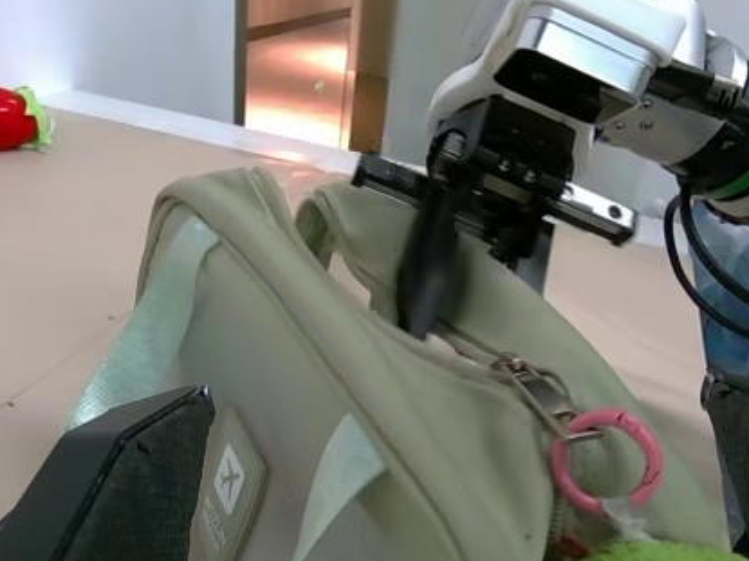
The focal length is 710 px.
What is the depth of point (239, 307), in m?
0.229
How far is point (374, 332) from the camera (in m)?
0.197
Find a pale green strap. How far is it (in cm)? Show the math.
Location: (130, 376)
Endpoints: (128, 320), (180, 347)
Span in pixels = √((180 - 128)² + (347 - 320)²) = 59 px
True span ≈ 2.0 cm
Depth = focal length · true span / span in pixels = 710 · 2.0 / 59 = 24.1 cm
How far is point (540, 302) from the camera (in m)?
0.256
